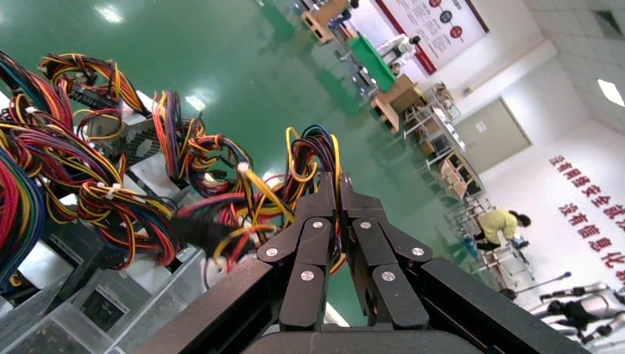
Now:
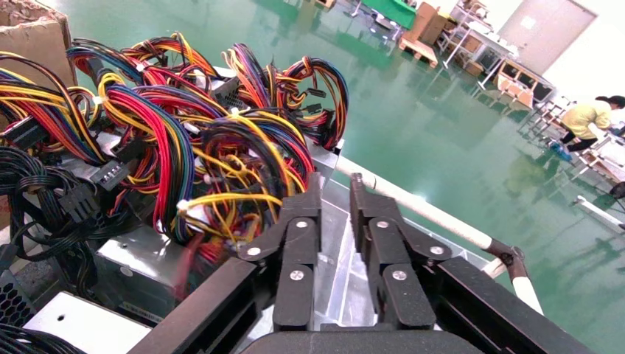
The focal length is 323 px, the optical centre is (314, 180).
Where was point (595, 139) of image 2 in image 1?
[499, 245]
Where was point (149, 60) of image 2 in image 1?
[75, 72]
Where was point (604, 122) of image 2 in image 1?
[509, 234]
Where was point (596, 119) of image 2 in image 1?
[504, 229]
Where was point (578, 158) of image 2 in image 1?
[481, 257]
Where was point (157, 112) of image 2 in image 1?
[15, 174]
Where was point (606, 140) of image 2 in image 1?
[506, 249]
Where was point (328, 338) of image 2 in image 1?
on the gripper
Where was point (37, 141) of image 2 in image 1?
out of view
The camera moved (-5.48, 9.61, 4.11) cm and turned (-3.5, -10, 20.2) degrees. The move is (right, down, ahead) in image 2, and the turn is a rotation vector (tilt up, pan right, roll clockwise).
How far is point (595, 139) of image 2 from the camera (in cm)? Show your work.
Same point in image 1: (499, 245)
Lens distortion: small
Corrected for the turn = (499, 245) rotated by (3.5, 10, -20.2) degrees = (591, 145)
Parallax in y = 145 - 139 = 6 px, too small to triangulate
Depth by eye ~ 472.3 cm
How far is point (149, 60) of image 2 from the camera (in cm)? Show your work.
Same point in image 1: (75, 72)
Lens distortion: small
Corrected for the turn = (75, 72) rotated by (3.5, 10, -20.2) degrees = (127, 135)
Parallax in y = 135 - 60 = 75 px
Pixels from centre = 135 - 180 = -45 px
Depth = (focal length * move down - pixels from centre * move ahead) / parallax = (323 * 9.61 - (-45) * 4.11) / 75 = (3104.03 - (-184.95)) / 75 = 3288.98 / 75 = 43.9 cm
